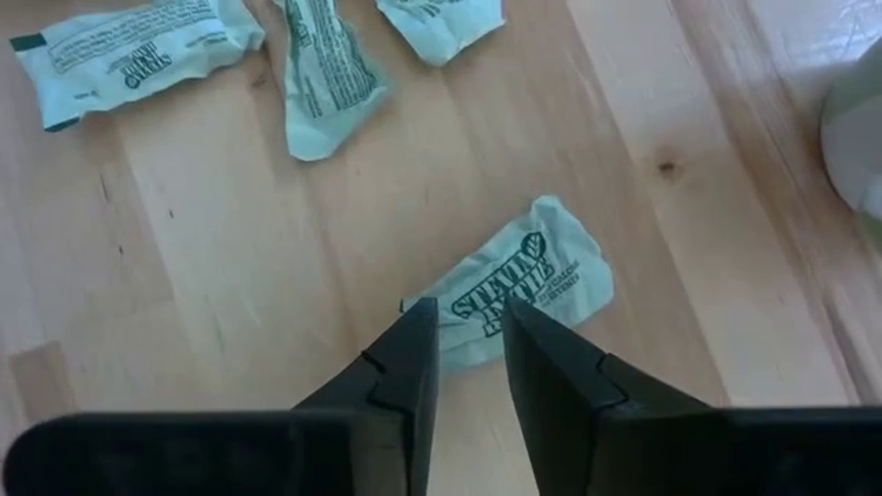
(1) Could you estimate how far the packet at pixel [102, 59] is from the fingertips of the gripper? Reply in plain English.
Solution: The packet at pixel [102, 59] lies roughly 116 mm from the fingertips.
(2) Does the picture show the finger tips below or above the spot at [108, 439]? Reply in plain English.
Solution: The finger tips appear above the spot at [108, 439] in the picture.
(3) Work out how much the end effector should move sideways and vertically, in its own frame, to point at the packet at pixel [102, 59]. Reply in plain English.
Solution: To center the packet at pixel [102, 59] on the tool axis, the gripper moves 96 mm left and 60 mm up.
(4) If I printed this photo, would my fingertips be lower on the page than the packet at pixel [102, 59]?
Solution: Yes.
